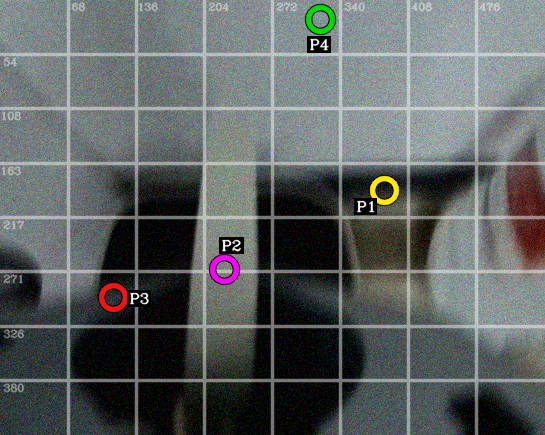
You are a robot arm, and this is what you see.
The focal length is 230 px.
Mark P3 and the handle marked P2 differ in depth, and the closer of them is mark P3.
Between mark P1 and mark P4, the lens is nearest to mark P4.
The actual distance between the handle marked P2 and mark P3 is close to 3.6 centimetres.
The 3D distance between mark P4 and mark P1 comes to 34.0 centimetres.
